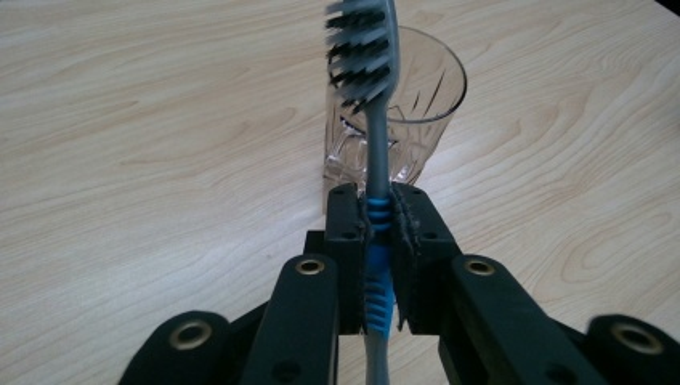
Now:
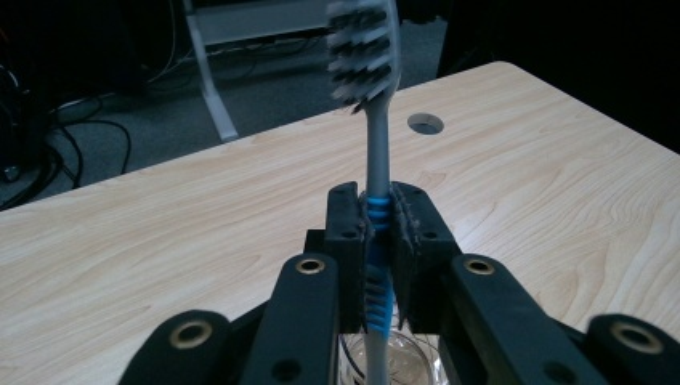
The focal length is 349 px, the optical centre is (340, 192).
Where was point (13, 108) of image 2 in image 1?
out of view
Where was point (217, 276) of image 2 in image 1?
[205, 82]
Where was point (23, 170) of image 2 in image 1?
out of view
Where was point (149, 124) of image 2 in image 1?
out of view
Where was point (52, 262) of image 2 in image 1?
[28, 56]
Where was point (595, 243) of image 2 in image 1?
[581, 85]
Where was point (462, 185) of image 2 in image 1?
[459, 26]
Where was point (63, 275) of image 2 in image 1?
[42, 69]
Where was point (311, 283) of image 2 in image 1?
on the gripper
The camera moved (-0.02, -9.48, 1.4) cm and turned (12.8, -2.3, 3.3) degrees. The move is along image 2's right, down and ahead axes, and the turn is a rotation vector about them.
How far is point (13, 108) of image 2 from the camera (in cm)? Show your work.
Match in image 1: out of view, so can't triangulate
Estimated depth ≈ 125.5 cm
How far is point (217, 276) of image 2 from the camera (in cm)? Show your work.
Match in image 1: (205, 82)
Lens distortion: small
Corrected for the turn = (205, 82) rotated by (-12.8, 2.3, -3.3) degrees = (222, 171)
Parallax in y = 171 − 276 = -105 px
Pixels from centre = 171 − 192 = -21 px
Depth = (focal length × move down − pixels from centre × move ahead) / parallax = (349 × (-9.48) − (-21) × 1.4) / (-105) = (-3308.52 − (-29.4)) / (-105) = -3279.12 / (-105) = 31.2 cm
